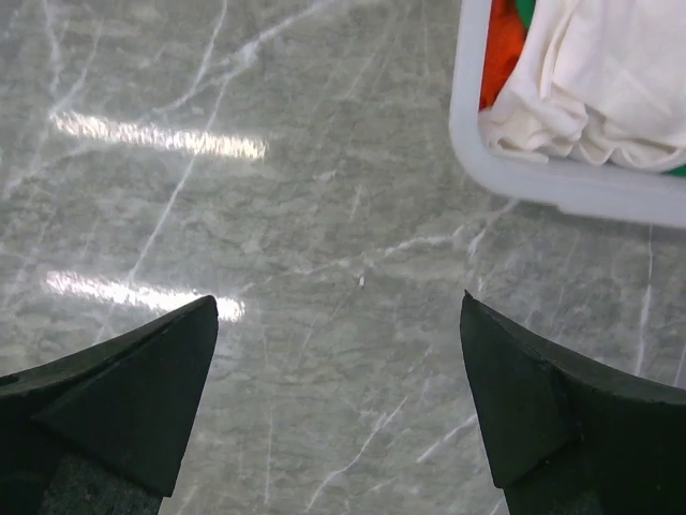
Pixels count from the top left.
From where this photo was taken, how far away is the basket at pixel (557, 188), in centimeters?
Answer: 21.0 cm.
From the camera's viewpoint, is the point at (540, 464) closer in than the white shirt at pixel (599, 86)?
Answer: Yes.
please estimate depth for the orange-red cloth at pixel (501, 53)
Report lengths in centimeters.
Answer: 24.7 cm.
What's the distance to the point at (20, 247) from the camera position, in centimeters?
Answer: 32.2 cm.
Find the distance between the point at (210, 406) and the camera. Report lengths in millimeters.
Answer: 339 mm.
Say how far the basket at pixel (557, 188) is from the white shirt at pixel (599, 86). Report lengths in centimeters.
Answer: 8.6 cm.
